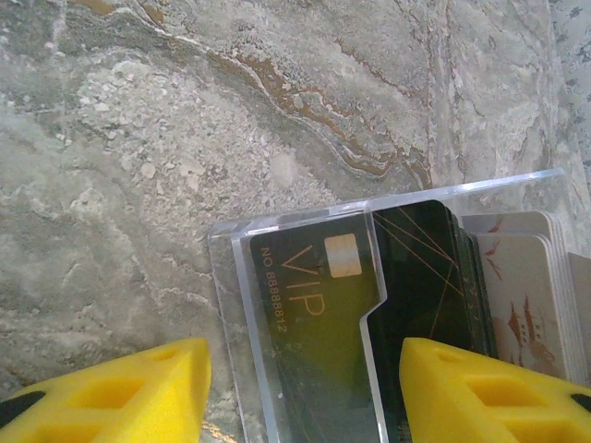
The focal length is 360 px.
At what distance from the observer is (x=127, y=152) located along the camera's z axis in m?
0.10

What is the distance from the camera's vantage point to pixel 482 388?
6.9cm

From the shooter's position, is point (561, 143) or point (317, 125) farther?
point (561, 143)

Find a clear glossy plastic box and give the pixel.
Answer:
(231, 305)

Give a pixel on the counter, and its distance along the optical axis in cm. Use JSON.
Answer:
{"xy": [185, 138], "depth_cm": 10.6}

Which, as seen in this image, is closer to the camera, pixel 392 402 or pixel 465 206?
pixel 392 402

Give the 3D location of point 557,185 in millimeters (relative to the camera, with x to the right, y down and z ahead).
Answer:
(258, -36, 360)

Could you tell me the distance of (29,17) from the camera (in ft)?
0.28

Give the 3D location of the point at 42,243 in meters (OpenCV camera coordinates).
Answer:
(-0.058, 0.005, 0.080)

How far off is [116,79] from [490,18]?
0.31 metres

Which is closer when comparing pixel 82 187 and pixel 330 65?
pixel 82 187

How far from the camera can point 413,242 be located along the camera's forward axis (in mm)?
93

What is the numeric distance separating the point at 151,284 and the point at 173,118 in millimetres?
47

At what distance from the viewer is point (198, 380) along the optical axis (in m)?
0.08

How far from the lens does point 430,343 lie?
0.275ft

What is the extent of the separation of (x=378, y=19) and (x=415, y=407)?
0.579 ft

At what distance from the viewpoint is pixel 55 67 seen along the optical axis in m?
0.09

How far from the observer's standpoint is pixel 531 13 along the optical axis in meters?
0.38

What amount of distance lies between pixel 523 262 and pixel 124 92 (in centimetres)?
11.2

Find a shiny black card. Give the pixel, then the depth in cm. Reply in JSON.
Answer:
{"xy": [305, 332], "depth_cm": 9.7}
